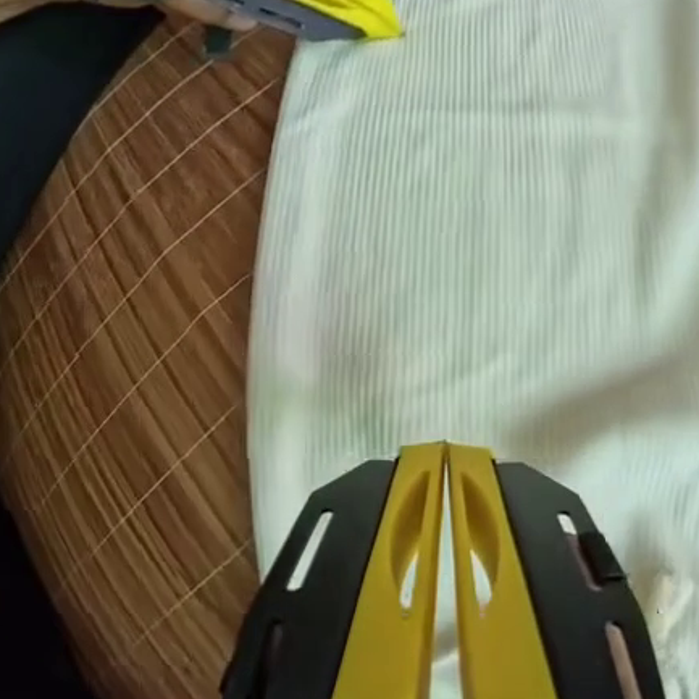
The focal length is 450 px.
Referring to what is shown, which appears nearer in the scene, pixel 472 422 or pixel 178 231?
pixel 472 422

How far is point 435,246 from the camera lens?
0.218 meters

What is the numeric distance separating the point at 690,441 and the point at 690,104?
20.0 centimetres

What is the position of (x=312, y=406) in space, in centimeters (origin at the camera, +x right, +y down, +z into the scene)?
(-1.8, 2.6, 21.2)

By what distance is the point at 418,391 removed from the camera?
0.203 m

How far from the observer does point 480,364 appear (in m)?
0.200

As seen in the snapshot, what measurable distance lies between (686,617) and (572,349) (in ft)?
0.456

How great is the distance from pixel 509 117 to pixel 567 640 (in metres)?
0.247

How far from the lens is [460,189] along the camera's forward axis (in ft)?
0.730

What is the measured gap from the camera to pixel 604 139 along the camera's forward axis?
213 millimetres

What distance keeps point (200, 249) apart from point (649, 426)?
25.2 cm

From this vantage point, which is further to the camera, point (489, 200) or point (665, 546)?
point (489, 200)

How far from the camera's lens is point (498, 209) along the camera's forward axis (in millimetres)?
218

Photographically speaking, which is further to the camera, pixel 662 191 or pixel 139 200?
pixel 139 200

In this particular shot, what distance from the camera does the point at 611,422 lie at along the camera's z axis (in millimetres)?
179

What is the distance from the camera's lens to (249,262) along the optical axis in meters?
0.246

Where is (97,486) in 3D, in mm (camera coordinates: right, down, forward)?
(-157, 72, 251)

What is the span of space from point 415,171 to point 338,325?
88mm

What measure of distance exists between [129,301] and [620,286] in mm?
269

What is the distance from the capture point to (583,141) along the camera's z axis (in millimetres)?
216

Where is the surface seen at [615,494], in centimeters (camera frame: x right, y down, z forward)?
(11.8, 6.1, 17.0)
